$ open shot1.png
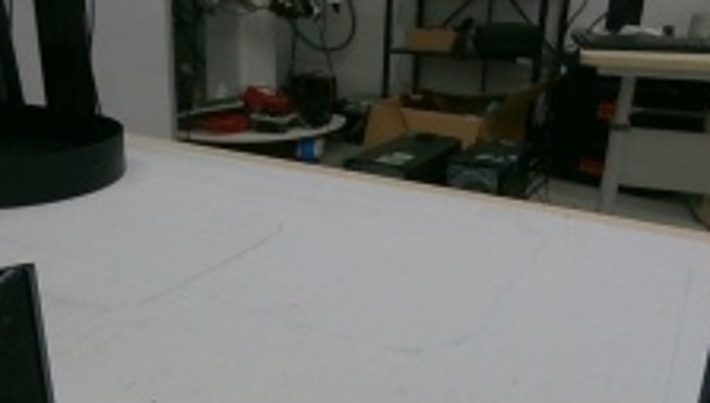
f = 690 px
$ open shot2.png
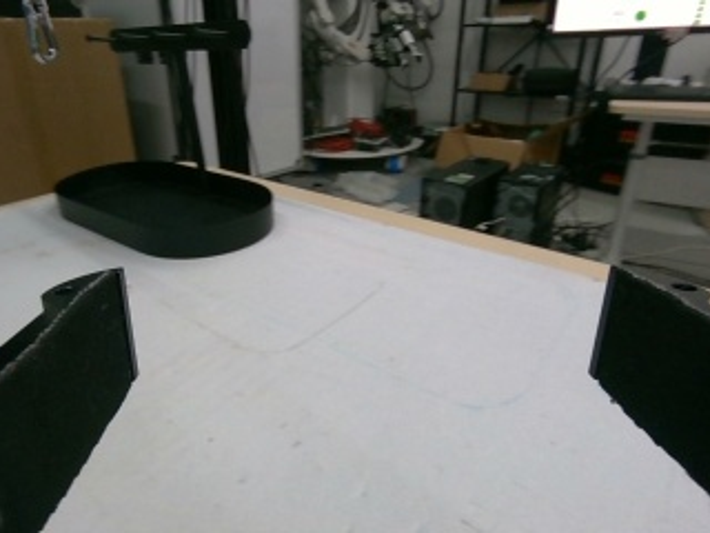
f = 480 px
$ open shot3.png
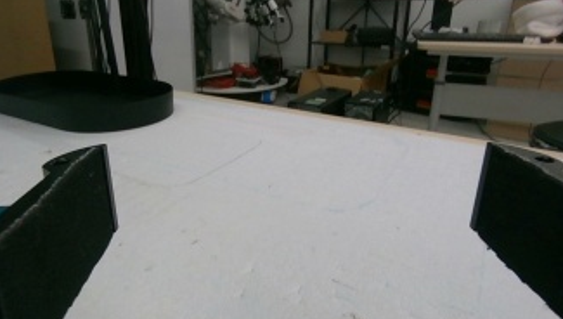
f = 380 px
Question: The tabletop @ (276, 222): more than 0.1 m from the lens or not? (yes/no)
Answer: yes

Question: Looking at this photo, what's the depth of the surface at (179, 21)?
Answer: 2.51 m

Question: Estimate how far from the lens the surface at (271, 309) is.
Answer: 0.18 m

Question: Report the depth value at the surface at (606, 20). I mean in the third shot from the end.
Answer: 1.75 m

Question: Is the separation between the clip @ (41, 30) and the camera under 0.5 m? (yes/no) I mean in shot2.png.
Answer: yes

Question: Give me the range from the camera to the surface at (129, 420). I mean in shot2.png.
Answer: 0.25 m

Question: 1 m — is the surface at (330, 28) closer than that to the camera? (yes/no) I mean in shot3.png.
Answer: no

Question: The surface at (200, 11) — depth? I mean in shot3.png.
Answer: 2.99 m

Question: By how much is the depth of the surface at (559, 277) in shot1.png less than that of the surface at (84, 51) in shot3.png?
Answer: 1.87 m

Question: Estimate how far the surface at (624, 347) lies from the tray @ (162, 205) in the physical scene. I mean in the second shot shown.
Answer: 0.55 m

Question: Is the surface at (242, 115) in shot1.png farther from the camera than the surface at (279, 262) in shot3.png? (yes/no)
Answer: yes

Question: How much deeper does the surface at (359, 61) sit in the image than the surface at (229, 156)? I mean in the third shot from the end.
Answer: 3.20 m

